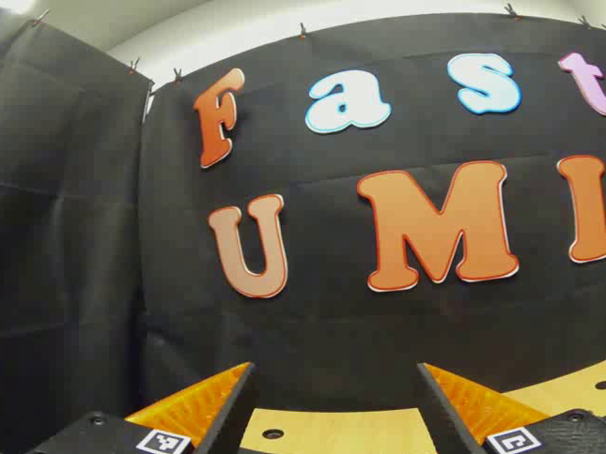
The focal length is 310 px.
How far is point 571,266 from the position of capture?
0.49 m

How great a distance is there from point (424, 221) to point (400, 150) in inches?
8.64

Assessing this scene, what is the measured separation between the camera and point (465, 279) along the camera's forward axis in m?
0.63

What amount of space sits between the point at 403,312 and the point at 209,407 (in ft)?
2.23

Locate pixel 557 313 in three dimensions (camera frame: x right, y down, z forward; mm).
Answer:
(609, 234, 502)

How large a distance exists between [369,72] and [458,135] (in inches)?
13.72

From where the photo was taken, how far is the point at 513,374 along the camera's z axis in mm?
544

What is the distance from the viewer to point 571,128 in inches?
19.72

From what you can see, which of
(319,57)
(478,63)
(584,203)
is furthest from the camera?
(319,57)

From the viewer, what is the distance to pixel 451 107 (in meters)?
0.67

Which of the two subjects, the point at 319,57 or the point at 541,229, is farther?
the point at 319,57

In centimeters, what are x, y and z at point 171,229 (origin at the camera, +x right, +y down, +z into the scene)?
(-45.1, 0.5, 96.1)

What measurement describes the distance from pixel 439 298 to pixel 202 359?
2.602 ft

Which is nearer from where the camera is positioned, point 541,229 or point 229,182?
point 541,229

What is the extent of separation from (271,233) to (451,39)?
87.3 centimetres

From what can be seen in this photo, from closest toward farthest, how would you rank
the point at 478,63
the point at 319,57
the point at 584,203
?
the point at 584,203
the point at 478,63
the point at 319,57

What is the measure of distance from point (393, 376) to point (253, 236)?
597 mm

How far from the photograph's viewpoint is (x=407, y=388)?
0.66 m

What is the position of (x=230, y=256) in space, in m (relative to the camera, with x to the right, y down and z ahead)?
(-0.222, 0.100, 0.893)

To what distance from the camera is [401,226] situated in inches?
28.05

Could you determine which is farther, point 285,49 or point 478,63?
point 285,49

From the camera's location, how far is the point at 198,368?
897 millimetres

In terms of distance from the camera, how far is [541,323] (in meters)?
0.52
